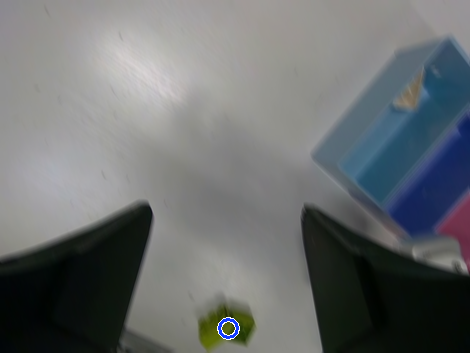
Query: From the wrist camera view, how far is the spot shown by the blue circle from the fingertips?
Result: Roughly 27.4 cm
